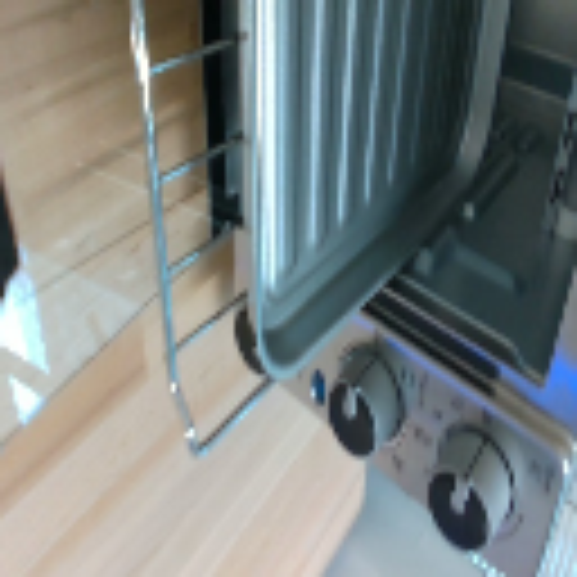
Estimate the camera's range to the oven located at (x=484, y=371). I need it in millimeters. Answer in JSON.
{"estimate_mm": 252}
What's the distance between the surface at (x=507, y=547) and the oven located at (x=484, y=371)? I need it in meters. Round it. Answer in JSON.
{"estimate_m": 0.07}
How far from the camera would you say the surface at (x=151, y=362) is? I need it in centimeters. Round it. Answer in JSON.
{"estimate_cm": 33}
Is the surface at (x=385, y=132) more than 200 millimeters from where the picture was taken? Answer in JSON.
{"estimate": true}
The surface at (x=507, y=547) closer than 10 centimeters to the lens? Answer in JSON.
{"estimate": false}
